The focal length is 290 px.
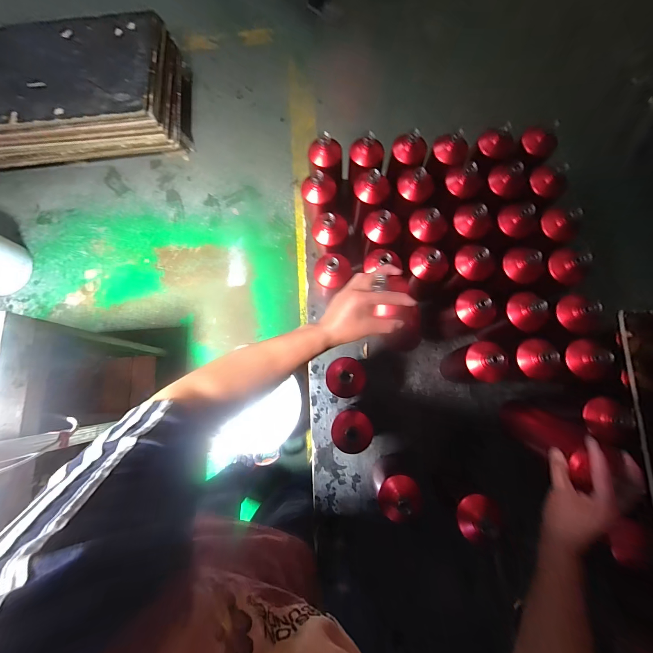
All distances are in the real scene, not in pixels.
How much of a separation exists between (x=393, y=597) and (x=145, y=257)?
160.1cm

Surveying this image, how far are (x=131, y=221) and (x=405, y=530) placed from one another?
172.0 cm

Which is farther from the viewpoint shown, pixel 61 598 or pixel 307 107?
pixel 307 107

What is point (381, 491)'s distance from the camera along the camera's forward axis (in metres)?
0.53

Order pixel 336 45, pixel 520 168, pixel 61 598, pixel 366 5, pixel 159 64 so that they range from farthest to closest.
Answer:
pixel 336 45, pixel 366 5, pixel 159 64, pixel 520 168, pixel 61 598

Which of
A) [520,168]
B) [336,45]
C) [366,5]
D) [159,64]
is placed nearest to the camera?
[520,168]

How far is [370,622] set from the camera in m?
0.63

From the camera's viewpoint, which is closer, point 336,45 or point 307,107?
point 307,107

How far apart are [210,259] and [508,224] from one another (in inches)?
49.53

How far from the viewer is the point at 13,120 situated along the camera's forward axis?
1.29 m

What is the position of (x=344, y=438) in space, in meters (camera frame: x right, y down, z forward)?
(0.033, 0.202, 0.528)

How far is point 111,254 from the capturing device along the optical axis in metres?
1.43

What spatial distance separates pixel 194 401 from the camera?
0.32 metres

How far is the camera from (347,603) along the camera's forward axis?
2.077 feet

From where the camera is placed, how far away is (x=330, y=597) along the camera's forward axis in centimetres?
62.9

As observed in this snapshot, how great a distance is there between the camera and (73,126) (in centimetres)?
131.1

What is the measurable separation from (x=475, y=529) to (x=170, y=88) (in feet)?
6.67

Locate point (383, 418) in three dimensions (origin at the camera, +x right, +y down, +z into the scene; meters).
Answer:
(0.142, 0.231, 0.731)

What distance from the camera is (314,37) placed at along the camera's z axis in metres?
1.71

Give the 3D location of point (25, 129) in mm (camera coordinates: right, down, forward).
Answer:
(-1386, -907, 1347)

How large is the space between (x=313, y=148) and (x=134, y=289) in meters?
1.19

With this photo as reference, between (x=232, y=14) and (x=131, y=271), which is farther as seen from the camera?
(x=232, y=14)

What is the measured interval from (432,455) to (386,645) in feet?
1.29
